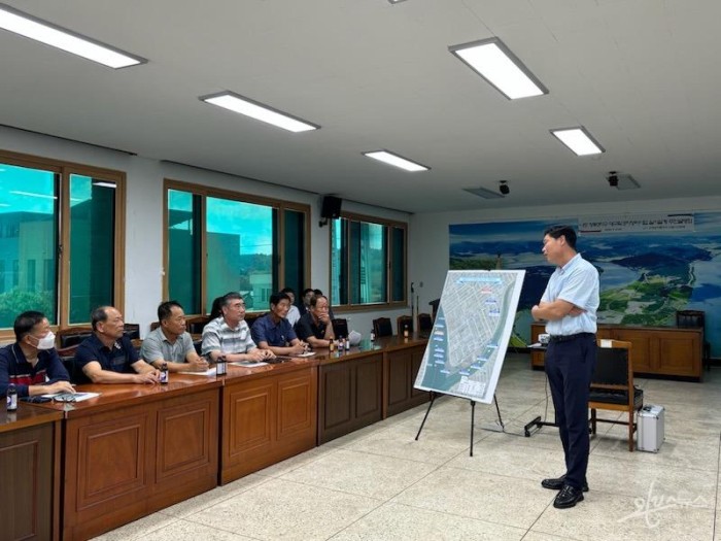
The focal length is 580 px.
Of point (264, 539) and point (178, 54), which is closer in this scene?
point (264, 539)

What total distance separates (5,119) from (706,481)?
20.7 ft

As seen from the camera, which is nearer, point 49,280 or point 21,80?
point 21,80

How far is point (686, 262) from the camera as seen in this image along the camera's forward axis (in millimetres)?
10023

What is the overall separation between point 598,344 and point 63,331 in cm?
510

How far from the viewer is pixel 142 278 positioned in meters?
6.73

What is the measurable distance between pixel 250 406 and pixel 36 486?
1510 millimetres

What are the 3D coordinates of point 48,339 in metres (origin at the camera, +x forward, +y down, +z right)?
(3.29, 0.39, -1.77)

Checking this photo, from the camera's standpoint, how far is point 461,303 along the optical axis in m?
4.94

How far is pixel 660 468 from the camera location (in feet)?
14.2

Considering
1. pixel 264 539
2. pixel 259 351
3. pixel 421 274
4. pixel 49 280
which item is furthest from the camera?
pixel 421 274

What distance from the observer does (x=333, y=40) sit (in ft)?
11.5

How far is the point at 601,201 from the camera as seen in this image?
414 inches

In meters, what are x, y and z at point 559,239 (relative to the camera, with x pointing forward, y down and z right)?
(3.62, -0.19, 1.24)

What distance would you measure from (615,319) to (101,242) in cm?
863

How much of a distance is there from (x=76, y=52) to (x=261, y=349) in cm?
273

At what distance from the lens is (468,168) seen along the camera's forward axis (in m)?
7.46

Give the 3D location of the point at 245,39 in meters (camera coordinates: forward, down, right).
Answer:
(3.49, -1.39, -0.69)

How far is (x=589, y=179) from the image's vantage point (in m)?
8.30

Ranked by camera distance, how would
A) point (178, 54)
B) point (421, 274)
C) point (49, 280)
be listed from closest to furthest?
1. point (178, 54)
2. point (49, 280)
3. point (421, 274)

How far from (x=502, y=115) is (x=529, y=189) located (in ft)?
14.2

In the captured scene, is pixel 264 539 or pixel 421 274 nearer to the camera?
pixel 264 539

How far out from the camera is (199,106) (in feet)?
15.8
